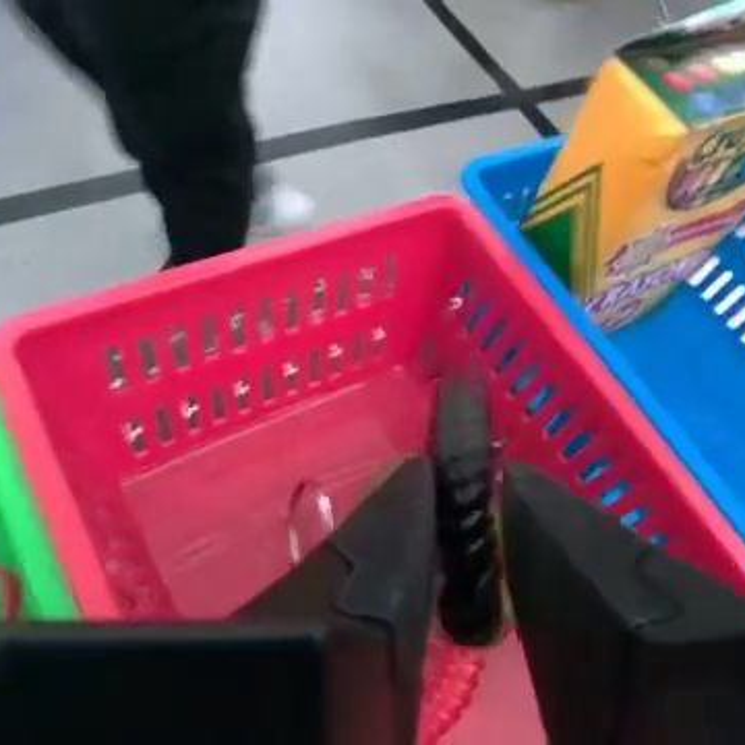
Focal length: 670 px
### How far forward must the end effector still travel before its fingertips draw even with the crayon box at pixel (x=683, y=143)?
The crayon box at pixel (x=683, y=143) is 5.5 cm ahead.

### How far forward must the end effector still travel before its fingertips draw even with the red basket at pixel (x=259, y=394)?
The red basket at pixel (x=259, y=394) is 7.0 cm ahead.

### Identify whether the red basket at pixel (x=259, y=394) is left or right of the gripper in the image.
Hmm, left.

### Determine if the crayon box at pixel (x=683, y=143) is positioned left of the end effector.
Nope

